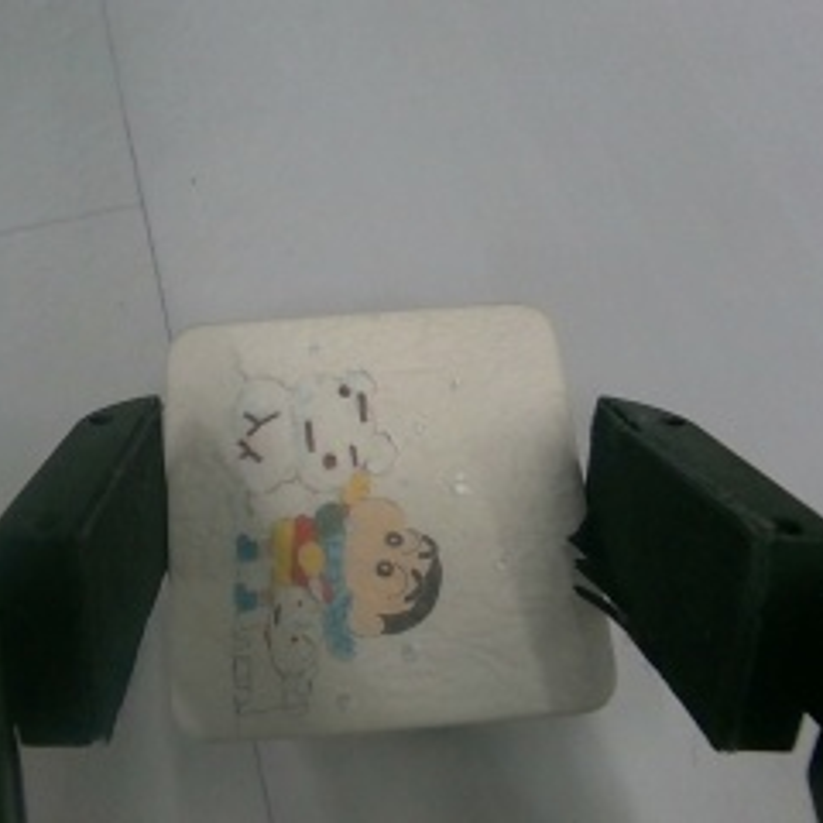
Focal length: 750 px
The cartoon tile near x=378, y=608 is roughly 5 centimeters across.
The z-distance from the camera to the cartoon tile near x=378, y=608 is 8 centimeters.
